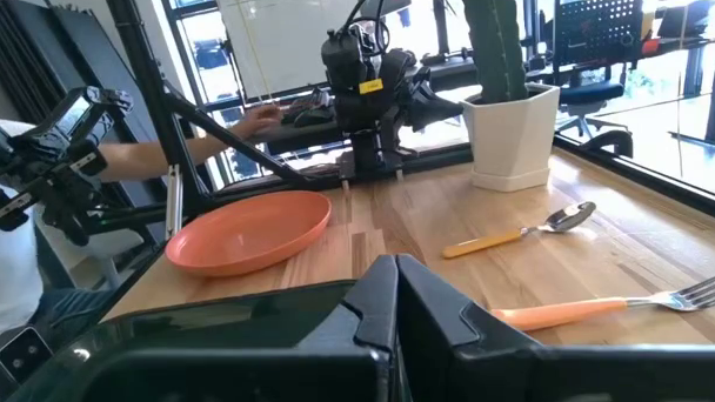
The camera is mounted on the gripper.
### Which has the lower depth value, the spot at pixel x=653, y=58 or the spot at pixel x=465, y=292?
The spot at pixel x=465, y=292

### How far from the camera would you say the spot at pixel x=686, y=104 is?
2.99 m

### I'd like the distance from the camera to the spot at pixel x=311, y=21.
3.15 m

